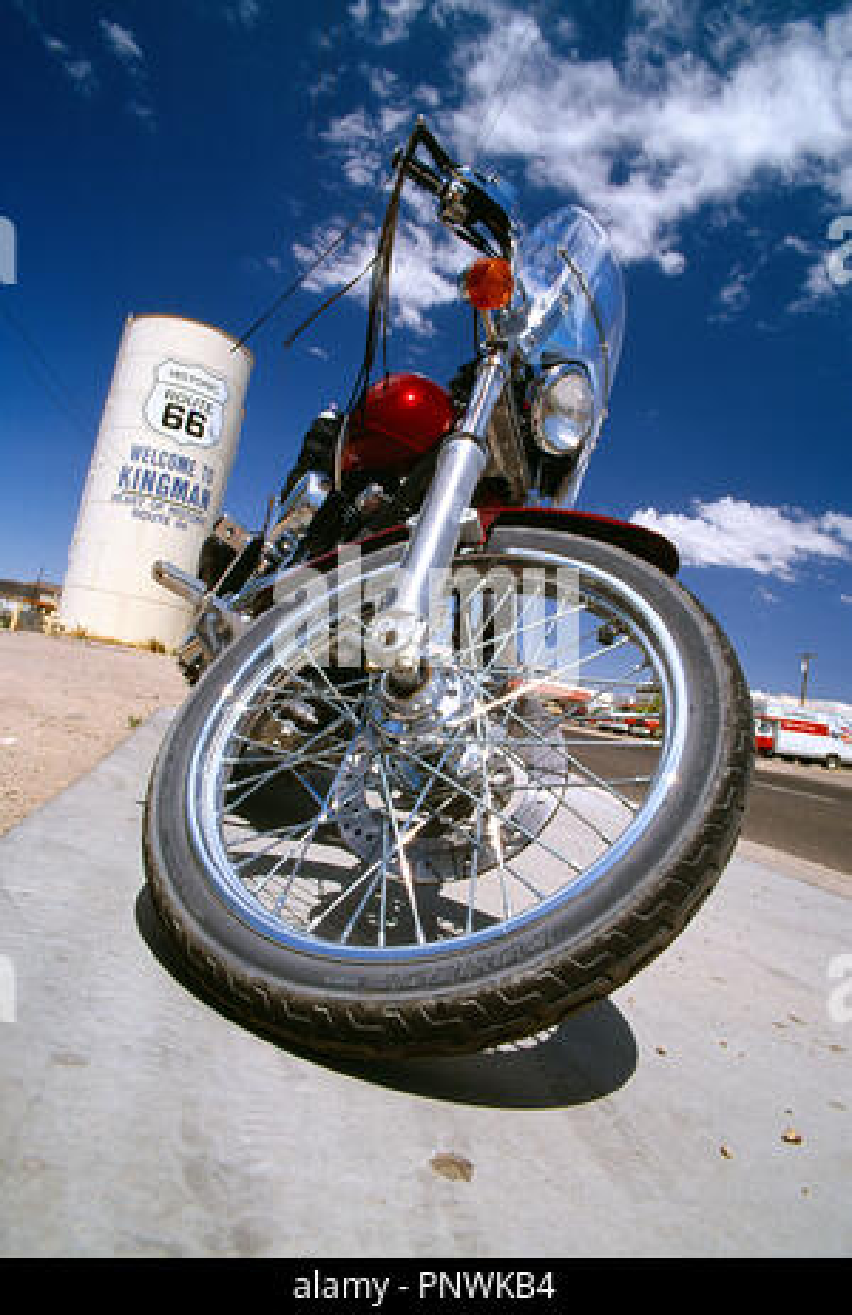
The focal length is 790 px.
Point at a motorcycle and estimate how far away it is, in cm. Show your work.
Location: (444, 691)
Opposite edges: (384, 1049), (504, 188)
Size in the image = sqrt((504 - 384)^2 + (1049 - 188)^2) = 869 px
Physical size: about 118.5 cm
Depth = focal length * physical size / size in the image = 790 * 118.5 / 869 = 107.7 cm
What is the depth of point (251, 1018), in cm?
72.7
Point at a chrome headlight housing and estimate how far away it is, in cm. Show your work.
Location: (563, 410)
Opposite edges: (558, 455), (566, 364)
Size in the image = sqrt((566 - 558)^2 + (455 - 364)^2) = 91 px
Physical size: about 15.2 cm
Depth = focal length * physical size / size in the image = 790 * 15.2 / 91 = 132.0 cm
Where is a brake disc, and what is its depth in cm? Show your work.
Location: (450, 796)
Opposite edges: (336, 825), (566, 771)
Size in the image = sqrt((566 - 336)^2 + (825 - 771)^2) = 236 px
Physical size: about 32.6 cm
Depth = focal length * physical size / size in the image = 790 * 32.6 / 236 = 109.1 cm
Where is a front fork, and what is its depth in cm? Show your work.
Location: (435, 535)
Opposite edges: (390, 688), (501, 347)
Size in the image = sqrt((501 - 390)^2 + (688 - 347)^2) = 359 px
Physical size: about 45.1 cm
Depth = focal length * physical size / size in the image = 790 * 45.1 / 359 = 99.2 cm
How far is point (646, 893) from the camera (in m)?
0.674
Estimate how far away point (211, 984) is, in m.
0.748
